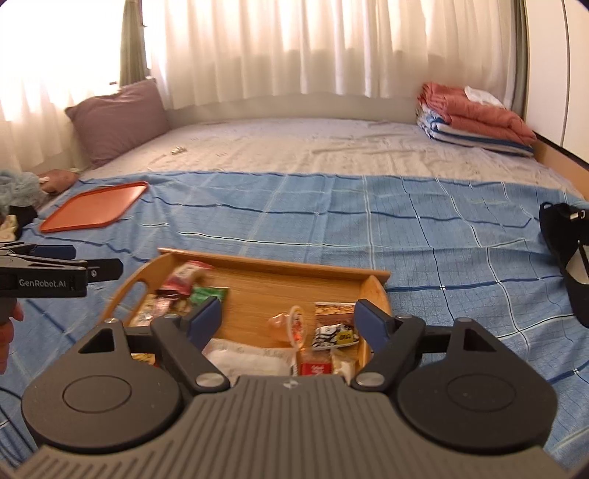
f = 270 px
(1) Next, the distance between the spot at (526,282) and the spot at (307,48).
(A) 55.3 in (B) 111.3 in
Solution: A
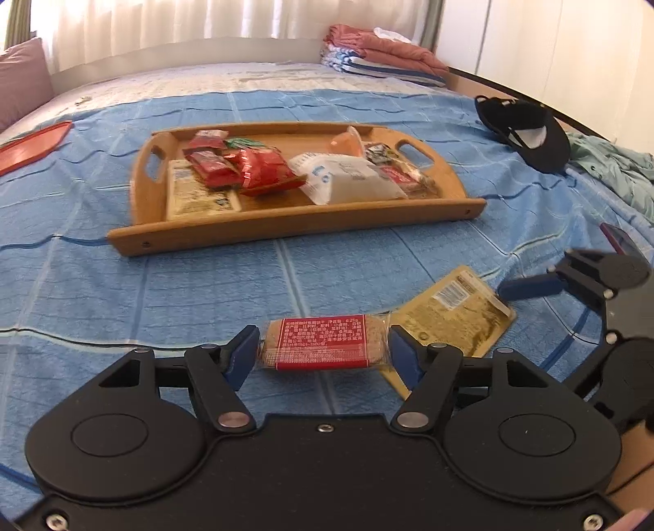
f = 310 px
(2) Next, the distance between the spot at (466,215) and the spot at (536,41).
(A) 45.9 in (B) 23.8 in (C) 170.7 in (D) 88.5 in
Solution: A
